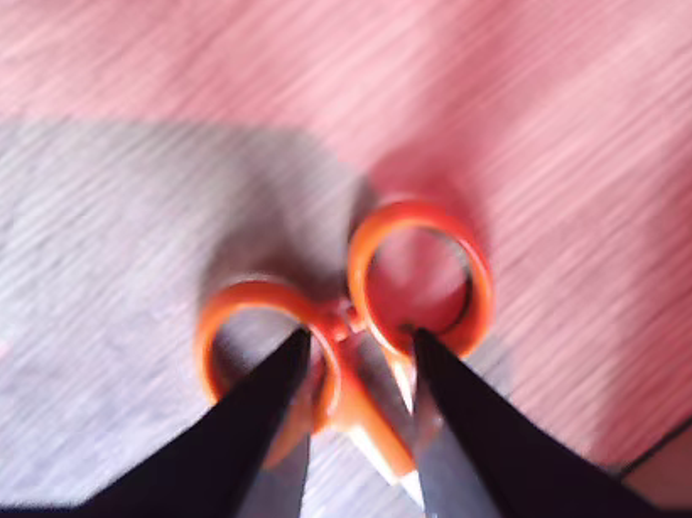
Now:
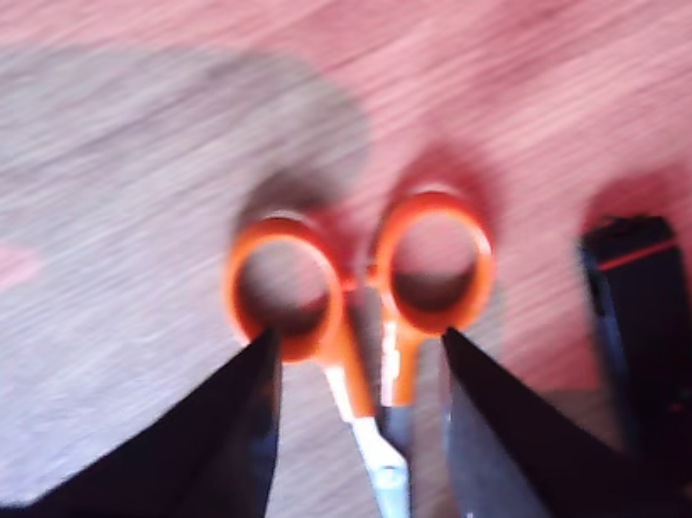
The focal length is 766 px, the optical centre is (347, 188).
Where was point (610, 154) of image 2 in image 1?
out of view
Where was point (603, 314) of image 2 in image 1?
out of view
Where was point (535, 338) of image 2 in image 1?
out of view
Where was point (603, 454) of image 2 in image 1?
on the gripper
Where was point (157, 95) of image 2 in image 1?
out of view
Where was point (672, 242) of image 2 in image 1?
out of view
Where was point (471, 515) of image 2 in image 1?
on the gripper
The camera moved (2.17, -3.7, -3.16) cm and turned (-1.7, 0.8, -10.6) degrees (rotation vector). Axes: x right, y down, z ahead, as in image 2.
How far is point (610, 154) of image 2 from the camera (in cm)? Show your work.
Match in image 1: out of view, so can't triangulate
Depth ≈ 15.9 cm
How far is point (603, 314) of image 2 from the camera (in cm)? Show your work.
Match in image 1: out of view, so can't triangulate
Depth ≈ 16.5 cm
